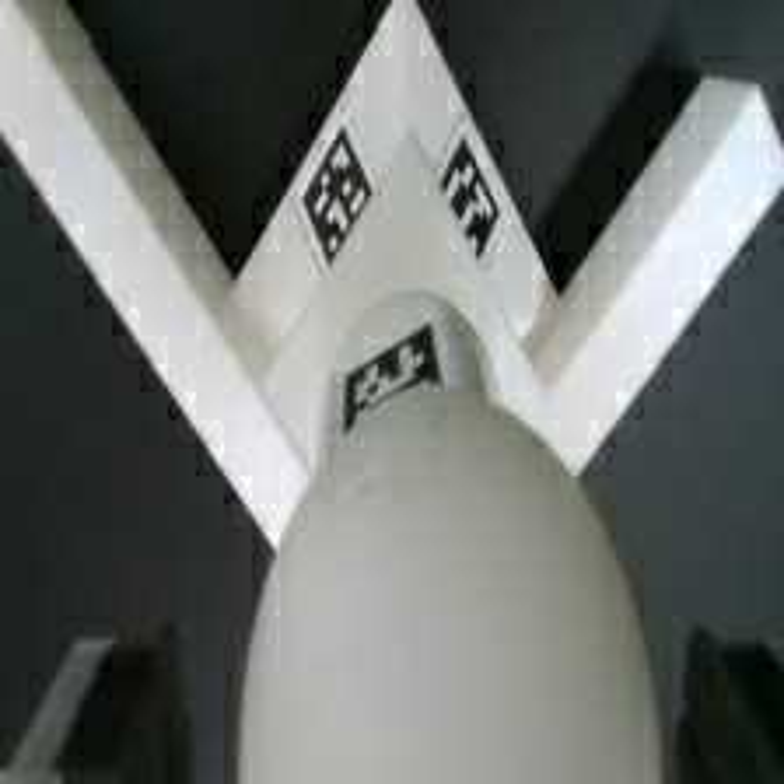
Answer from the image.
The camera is 20.2 cm above the table.
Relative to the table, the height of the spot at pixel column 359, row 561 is 14.3 cm.
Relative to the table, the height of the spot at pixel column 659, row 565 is 0.0 cm.
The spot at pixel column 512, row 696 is 15.0 cm above the table.
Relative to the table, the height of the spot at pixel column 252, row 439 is 3.0 cm.
